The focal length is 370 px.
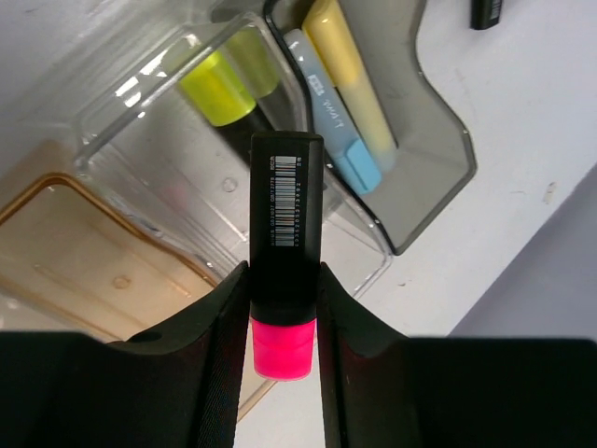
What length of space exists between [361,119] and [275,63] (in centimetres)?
10.1

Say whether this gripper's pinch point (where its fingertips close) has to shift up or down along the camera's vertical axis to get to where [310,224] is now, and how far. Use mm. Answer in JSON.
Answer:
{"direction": "up", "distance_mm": 18}

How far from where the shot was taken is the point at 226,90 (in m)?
0.167

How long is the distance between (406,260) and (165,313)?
226mm

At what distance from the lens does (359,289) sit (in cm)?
33.0

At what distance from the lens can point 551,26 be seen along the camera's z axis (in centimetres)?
32.3

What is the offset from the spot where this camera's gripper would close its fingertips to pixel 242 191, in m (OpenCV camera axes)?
(-0.028, -0.040, 0.073)

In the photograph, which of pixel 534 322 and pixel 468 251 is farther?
pixel 534 322

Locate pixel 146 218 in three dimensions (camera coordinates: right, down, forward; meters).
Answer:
(-0.082, -0.006, 0.197)

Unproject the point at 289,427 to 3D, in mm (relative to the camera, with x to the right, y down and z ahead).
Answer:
(-9, 197, 360)

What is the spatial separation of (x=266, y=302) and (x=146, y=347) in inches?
2.90

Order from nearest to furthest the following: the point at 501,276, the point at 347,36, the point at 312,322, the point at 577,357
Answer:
1. the point at 577,357
2. the point at 312,322
3. the point at 347,36
4. the point at 501,276

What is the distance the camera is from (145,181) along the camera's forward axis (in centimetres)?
18.9

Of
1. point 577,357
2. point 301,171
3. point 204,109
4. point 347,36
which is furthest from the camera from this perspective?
point 347,36

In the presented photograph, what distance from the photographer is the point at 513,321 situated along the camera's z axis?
48.4 centimetres

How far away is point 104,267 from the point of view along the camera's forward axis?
0.195 metres

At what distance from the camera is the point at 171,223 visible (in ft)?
0.674

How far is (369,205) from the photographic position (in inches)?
9.94

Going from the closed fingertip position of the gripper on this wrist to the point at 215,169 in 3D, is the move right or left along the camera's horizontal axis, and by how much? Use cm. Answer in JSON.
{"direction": "left", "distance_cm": 4.1}

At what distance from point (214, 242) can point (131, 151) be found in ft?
0.236

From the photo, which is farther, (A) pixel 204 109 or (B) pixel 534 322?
(B) pixel 534 322

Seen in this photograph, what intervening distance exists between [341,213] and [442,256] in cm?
17.0

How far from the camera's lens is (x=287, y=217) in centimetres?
12.6

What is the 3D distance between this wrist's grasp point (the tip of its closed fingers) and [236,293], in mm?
41

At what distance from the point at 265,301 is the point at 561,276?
50.8 centimetres

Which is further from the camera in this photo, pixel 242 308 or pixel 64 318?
pixel 64 318

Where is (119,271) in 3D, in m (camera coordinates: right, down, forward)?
(-0.099, 0.023, 0.200)
